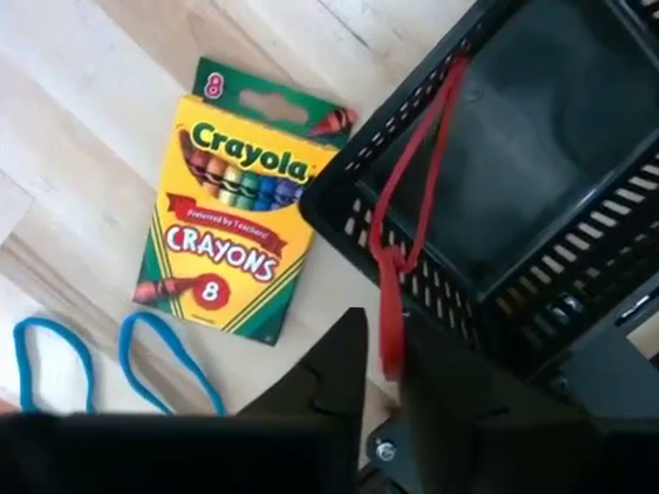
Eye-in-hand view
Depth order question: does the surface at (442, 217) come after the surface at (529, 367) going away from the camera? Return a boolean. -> True
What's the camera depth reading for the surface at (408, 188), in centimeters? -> It's roughly 19.9 centimetres from the lens.
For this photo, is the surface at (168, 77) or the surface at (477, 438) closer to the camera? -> The surface at (477, 438), by the look of it.
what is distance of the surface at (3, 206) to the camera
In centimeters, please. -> The camera is 21.3 centimetres from the surface at (3, 206).
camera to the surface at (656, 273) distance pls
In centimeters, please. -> 15.2 centimetres, roughly.
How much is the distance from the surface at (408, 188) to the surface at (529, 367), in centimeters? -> Close to 8.9 centimetres.
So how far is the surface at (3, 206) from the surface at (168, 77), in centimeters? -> Approximately 10.3 centimetres.
